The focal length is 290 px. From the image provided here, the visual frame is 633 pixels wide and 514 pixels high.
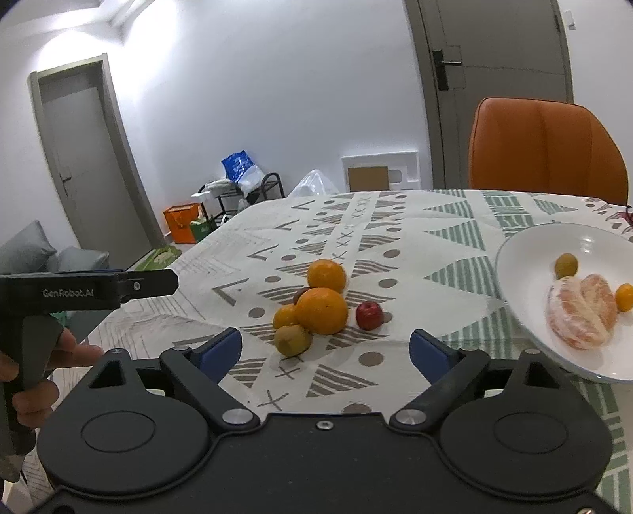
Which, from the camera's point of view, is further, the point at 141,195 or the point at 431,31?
the point at 141,195

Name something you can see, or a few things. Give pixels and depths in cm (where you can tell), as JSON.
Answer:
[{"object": "white plate", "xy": [518, 252], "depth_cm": 23.4}, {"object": "green fruit", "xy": [565, 266], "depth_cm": 21.2}, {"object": "greenish-brown kiwi", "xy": [292, 340], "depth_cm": 22.6}, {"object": "small orange fruit", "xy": [285, 316], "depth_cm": 25.0}, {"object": "small red fruit", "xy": [369, 315], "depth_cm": 23.6}, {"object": "peeled citrus", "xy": [582, 312]}]

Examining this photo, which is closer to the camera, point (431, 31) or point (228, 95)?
point (431, 31)

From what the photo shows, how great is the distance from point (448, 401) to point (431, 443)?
0.016 metres

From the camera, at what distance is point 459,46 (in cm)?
111.7

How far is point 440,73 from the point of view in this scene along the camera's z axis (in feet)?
4.089

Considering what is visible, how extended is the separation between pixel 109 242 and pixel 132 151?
851mm

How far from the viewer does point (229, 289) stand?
0.329 meters

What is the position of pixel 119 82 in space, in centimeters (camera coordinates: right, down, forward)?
(-186.2, -162.3, 181.6)

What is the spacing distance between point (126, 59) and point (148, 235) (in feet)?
5.897

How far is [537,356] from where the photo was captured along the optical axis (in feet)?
0.237

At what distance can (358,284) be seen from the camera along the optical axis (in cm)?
29.4

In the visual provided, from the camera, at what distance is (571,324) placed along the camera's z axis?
154 millimetres

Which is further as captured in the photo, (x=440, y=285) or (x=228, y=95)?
(x=228, y=95)

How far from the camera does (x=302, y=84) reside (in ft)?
5.092

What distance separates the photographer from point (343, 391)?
0.635 ft

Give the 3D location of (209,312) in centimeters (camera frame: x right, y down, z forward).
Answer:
(-12.7, 5.6, 30.3)

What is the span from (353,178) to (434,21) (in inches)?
42.25
